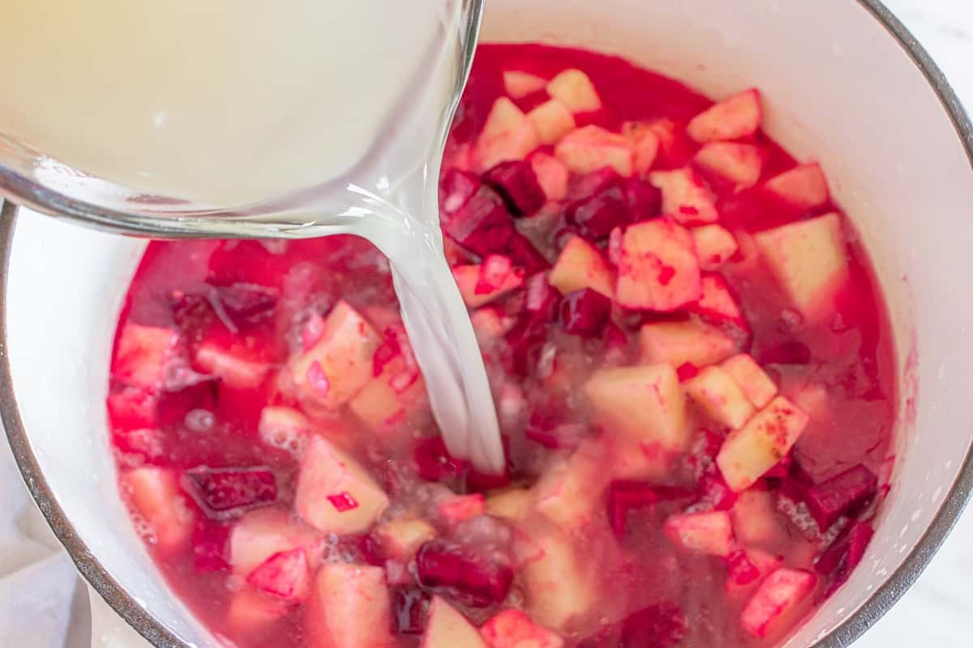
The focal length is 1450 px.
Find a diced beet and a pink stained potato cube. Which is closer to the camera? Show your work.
Diced beet: pixel (462, 574), depth ≈ 35.4 cm
Pink stained potato cube: pixel (807, 262), depth ≈ 39.2 cm
Comparison: 35.4 < 39.2
Answer: diced beet
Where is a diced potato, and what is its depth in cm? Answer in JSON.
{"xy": [336, 360], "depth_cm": 38.0}
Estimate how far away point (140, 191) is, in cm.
28.8
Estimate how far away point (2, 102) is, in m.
0.279
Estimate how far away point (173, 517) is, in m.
0.367
